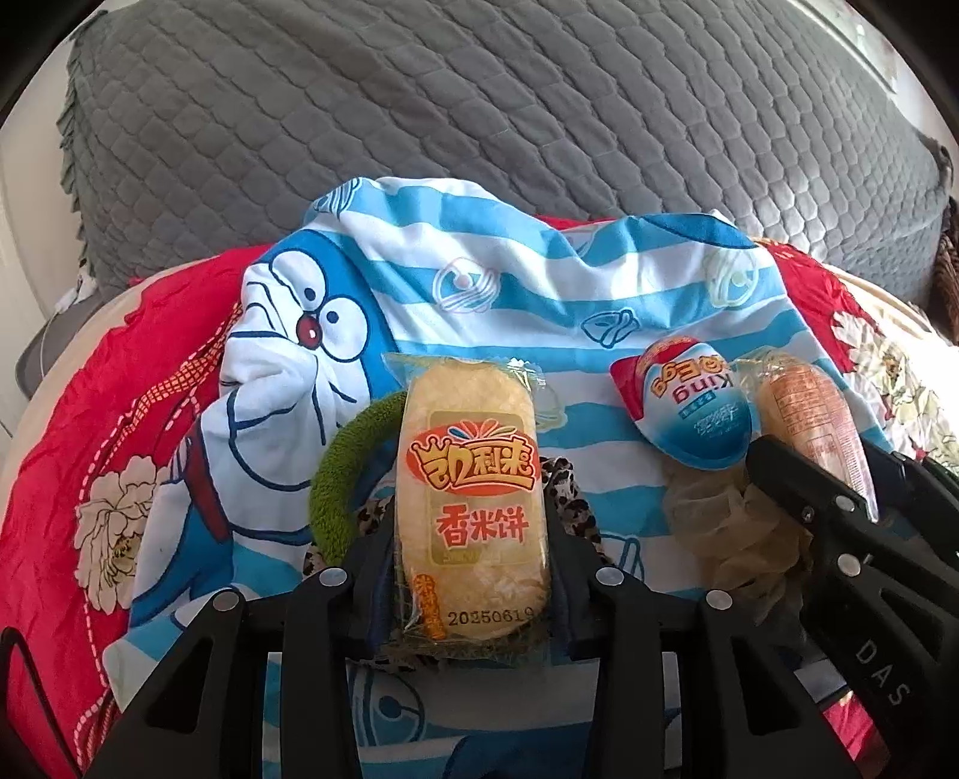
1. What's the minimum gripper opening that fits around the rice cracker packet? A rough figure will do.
4 cm.
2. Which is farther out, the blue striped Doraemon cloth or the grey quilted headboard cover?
The grey quilted headboard cover.
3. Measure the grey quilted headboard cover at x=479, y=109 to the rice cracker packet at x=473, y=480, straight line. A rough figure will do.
40 cm.
